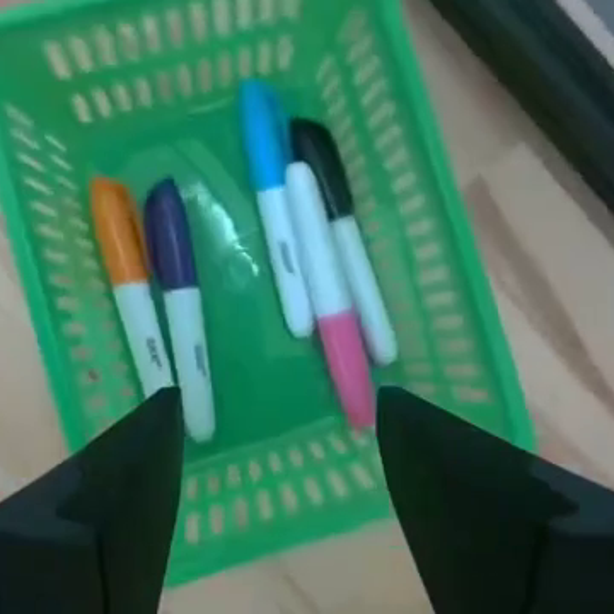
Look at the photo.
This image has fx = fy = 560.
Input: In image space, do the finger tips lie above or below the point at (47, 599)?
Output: Above.
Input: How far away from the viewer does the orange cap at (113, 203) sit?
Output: 18 cm.
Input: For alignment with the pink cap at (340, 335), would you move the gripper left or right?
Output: Right.
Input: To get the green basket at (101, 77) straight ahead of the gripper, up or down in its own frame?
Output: Up.
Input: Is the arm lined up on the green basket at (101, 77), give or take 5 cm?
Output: Nope.
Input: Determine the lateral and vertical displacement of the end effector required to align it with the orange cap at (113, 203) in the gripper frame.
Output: Left: 5 cm, up: 2 cm.
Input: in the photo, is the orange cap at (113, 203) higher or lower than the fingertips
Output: Higher.
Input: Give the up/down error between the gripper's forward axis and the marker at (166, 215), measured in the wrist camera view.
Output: Up: 2 cm.
